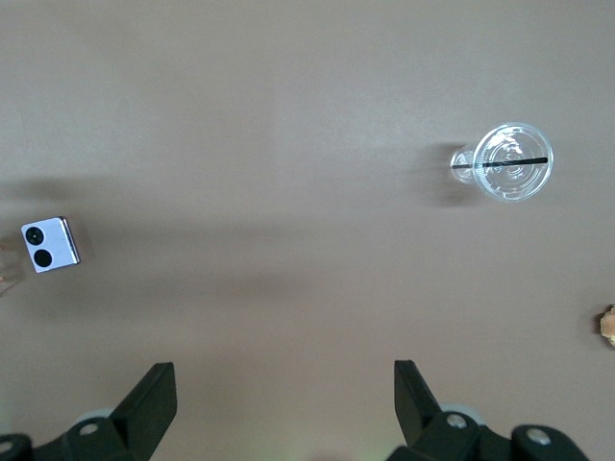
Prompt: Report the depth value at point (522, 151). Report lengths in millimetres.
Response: 453

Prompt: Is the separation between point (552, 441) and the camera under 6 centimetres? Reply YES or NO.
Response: NO

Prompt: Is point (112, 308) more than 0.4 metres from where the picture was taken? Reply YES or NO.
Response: YES

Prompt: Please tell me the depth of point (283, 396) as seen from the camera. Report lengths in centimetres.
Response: 67.0

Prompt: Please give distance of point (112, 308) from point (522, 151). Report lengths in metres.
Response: 0.688

